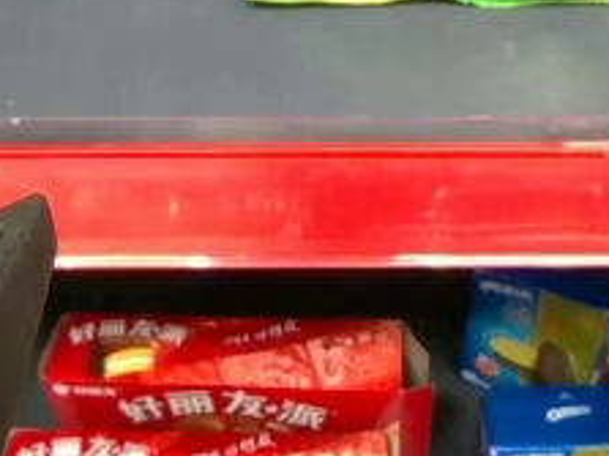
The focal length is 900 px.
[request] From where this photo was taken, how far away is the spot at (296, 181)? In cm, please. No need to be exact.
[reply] 29 cm from the camera.
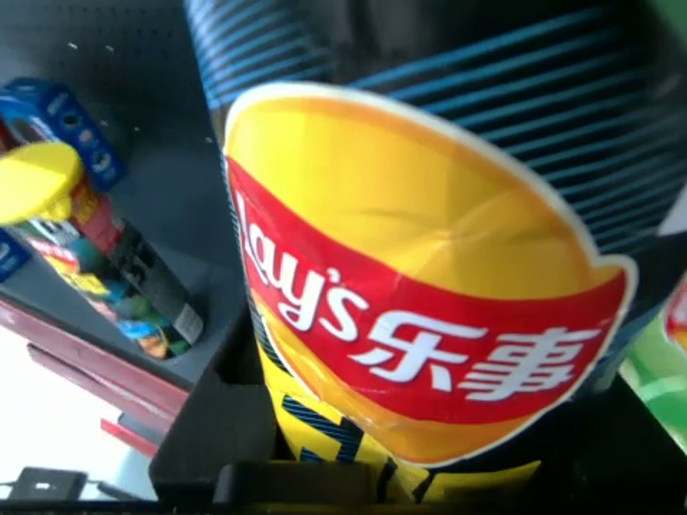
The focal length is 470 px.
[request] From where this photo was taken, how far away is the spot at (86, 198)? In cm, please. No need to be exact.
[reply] 32 cm from the camera.
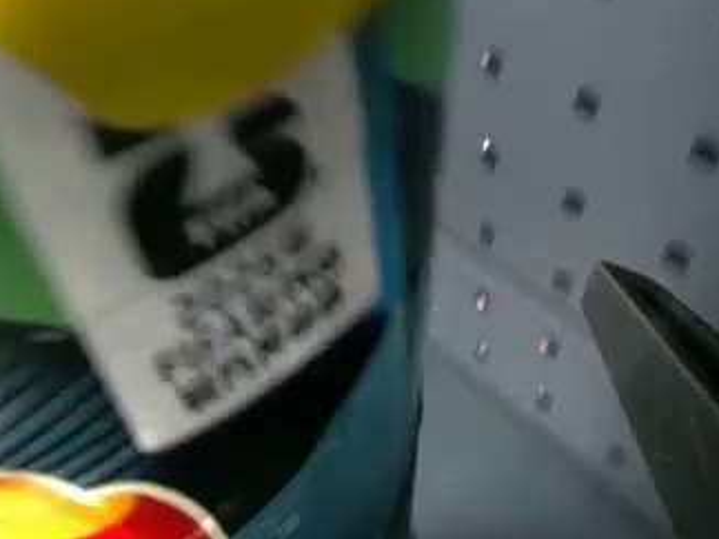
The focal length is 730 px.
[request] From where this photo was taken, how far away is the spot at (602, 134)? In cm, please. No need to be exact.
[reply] 16 cm from the camera.
